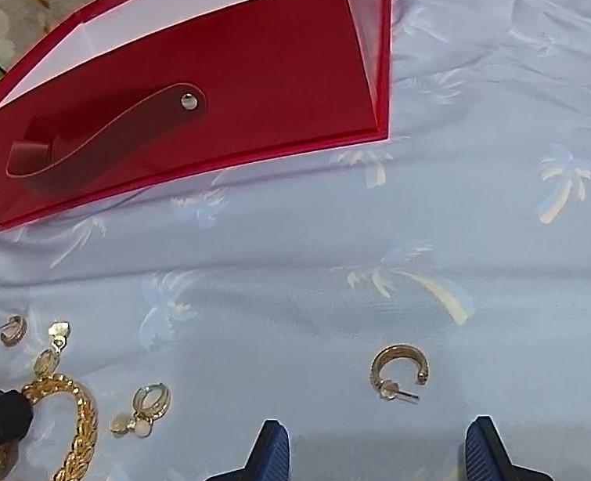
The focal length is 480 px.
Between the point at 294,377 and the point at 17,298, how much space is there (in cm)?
19.5

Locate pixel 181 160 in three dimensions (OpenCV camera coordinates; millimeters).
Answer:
(-70, -49, 288)

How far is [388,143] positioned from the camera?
0.248 metres

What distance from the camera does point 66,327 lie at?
216 mm

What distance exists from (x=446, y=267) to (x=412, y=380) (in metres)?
0.049

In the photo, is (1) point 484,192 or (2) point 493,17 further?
(2) point 493,17

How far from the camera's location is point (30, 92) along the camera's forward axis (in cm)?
25.8

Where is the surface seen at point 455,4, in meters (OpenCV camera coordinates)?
(0.119, -0.195, 0.343)

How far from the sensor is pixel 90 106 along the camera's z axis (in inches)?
10.36

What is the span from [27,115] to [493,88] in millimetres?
288

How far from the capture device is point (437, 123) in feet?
0.824

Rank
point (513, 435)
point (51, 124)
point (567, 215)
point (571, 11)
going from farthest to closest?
point (571, 11) → point (51, 124) → point (567, 215) → point (513, 435)

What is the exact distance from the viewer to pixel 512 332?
0.140 metres

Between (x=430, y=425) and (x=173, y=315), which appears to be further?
(x=173, y=315)

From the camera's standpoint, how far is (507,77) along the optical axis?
27.3 centimetres

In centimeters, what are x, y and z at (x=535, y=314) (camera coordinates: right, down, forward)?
(7.7, 2.3, 14.2)

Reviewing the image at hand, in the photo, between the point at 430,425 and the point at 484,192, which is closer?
the point at 430,425

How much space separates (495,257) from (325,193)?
89mm

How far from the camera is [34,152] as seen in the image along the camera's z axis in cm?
28.2

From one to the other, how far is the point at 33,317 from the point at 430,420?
212 millimetres

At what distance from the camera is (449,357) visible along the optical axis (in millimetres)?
141

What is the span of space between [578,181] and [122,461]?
0.710 ft

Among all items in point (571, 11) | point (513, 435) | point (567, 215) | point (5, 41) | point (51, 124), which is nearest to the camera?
point (513, 435)
